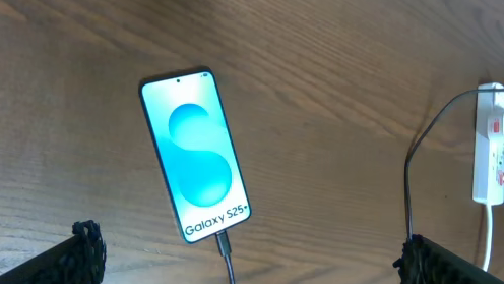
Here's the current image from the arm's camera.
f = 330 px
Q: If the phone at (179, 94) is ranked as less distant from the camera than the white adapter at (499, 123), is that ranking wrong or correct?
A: Correct
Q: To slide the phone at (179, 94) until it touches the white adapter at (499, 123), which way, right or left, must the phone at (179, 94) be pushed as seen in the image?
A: Right
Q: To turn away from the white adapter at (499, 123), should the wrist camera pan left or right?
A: Left
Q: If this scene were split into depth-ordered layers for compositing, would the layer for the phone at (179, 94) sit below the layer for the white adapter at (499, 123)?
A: No
